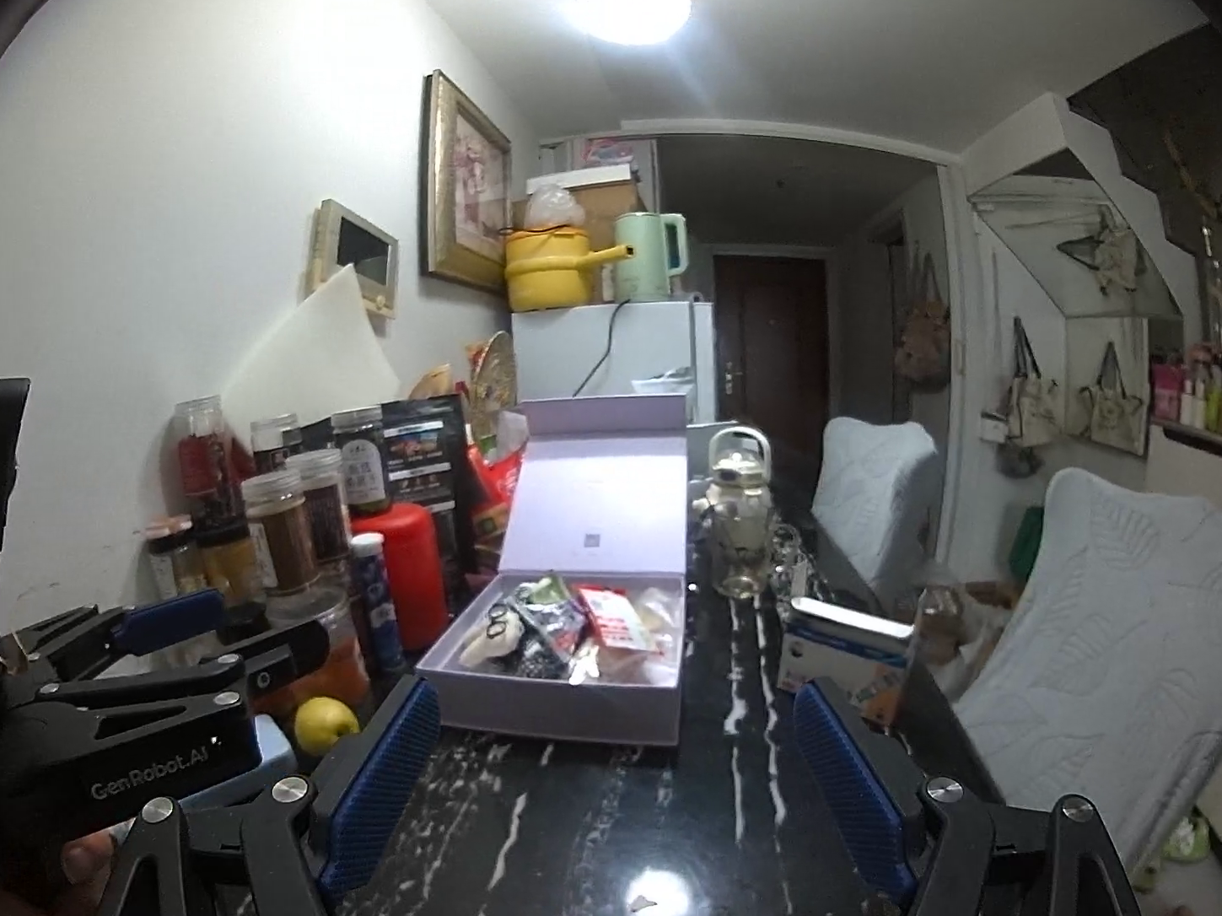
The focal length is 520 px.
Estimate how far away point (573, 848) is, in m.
0.295
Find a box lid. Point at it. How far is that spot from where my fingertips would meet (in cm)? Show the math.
Where the fingertips would meet: pixel (622, 678), depth ≈ 12.9 cm
Box lid: pixel (602, 488), depth ≈ 66.0 cm
Forward = object depth - fingertip depth = 66.0 - 12.9 = 53.1 cm
Right of the fingertips ≈ -2.1 cm
Down from the fingertips ≈ -9.6 cm
Total distance = √(forward² + right² + down²) = √(53.1² + (-2.1)² + (-9.6)²) = 54.0 cm
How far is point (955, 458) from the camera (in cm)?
181.0
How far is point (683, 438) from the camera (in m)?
0.687
